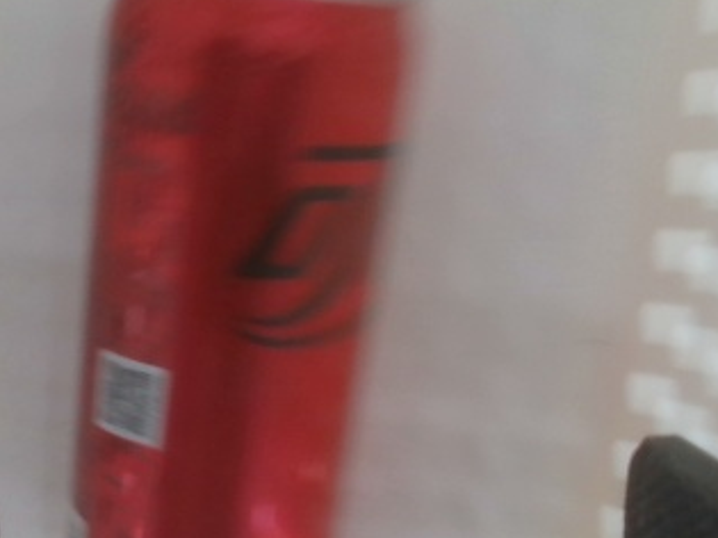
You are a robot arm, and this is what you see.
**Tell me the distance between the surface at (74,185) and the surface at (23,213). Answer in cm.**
1.3

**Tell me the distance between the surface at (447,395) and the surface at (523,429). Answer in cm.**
1.9

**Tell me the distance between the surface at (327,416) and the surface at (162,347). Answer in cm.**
3.8

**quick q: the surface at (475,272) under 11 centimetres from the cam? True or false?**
False

